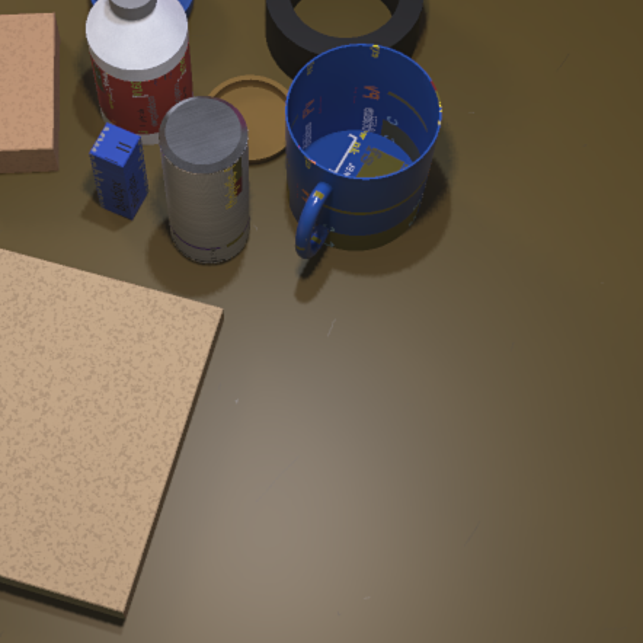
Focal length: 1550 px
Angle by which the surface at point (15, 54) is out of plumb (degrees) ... 90 degrees
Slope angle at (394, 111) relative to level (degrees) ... 89 degrees
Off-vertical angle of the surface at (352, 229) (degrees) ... 2 degrees
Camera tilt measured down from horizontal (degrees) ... 67 degrees
